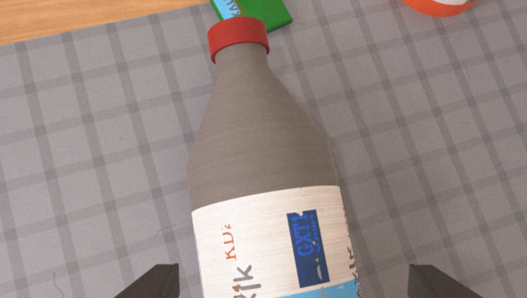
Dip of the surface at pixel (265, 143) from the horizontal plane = 6 deg
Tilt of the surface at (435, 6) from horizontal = 90 deg
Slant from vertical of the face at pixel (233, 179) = 63 deg
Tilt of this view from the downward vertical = 16 deg
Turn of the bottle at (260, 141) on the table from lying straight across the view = 80 deg
